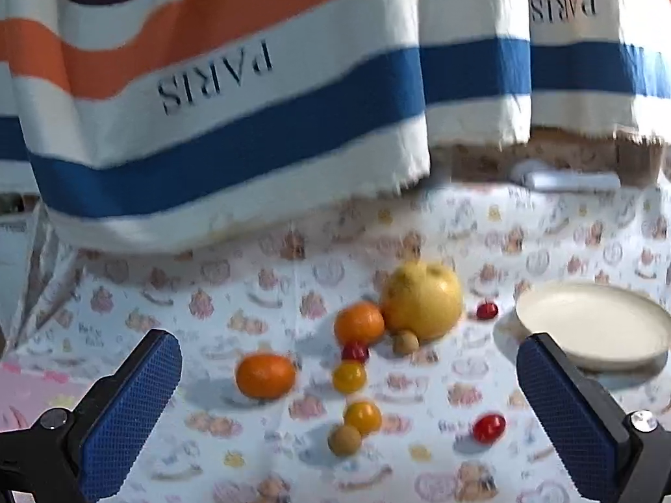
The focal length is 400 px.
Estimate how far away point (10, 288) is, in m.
0.43
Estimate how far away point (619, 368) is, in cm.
28.1
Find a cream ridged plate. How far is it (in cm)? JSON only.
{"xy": [606, 328], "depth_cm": 36.9}
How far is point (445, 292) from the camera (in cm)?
38.4
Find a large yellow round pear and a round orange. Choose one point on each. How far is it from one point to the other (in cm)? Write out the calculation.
Large yellow round pear: at (421, 298), depth ≈ 37.8 cm
Round orange: at (360, 322), depth ≈ 37.6 cm
Difference in the image plane ≈ 6.3 cm
Depth difference = 37.8 - 37.6 = 0.2 cm
Total distance = √(difference in the image plane² + depth difference²) = √(6.3² + 0.2²) = 6.3 cm
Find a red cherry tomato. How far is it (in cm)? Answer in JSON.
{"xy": [486, 430], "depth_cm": 24.1}
